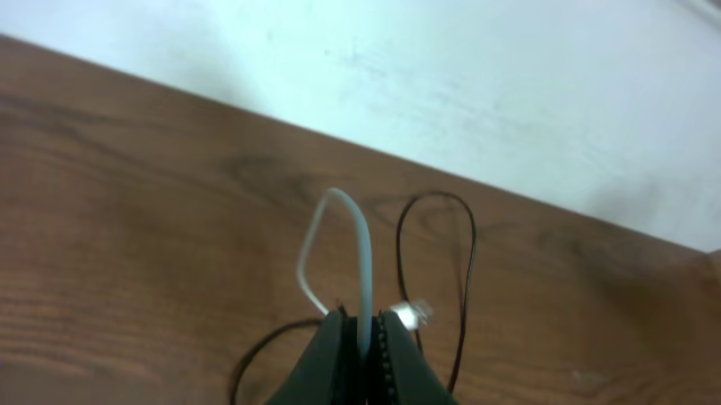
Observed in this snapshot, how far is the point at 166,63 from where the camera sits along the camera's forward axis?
0.46 metres

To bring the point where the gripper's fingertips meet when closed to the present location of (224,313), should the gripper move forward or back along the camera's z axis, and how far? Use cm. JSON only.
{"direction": "forward", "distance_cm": 30.0}

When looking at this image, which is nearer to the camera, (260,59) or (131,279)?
(131,279)

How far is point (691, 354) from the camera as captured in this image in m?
0.68

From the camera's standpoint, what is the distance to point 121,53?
1.469 ft

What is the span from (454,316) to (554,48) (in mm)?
362

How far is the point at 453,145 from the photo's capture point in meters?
0.58

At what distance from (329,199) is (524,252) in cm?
35.3

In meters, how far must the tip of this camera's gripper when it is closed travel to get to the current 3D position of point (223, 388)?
0.34

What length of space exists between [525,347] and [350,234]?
0.31 metres

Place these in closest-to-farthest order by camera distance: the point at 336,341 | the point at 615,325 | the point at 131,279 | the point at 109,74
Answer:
1. the point at 336,341
2. the point at 131,279
3. the point at 109,74
4. the point at 615,325

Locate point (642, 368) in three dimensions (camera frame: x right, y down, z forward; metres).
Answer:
(0.474, 0.281, 0.615)

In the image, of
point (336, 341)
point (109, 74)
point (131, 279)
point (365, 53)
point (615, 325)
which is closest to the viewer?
point (336, 341)

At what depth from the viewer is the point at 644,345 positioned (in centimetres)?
64.2

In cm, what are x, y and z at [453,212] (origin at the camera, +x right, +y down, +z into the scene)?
(14.7, 1.5, 60.1)

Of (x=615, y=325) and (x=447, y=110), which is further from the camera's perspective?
(x=615, y=325)

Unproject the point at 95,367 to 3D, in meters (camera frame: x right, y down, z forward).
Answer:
(-0.245, 0.151, 0.331)

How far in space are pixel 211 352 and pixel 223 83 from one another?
1.090 feet

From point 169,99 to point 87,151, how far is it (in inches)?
4.73

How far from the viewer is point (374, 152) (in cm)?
58.9

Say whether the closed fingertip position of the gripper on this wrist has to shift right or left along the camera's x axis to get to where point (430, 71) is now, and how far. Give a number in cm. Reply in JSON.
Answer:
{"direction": "right", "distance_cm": 8.5}

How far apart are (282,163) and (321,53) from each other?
0.16m

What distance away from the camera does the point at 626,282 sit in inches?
27.71

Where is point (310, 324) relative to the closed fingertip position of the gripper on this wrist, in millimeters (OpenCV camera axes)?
(-61, 108, 331)

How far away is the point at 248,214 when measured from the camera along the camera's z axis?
1.500ft

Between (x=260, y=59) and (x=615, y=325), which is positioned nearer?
(x=260, y=59)

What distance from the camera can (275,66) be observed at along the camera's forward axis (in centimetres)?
45.7
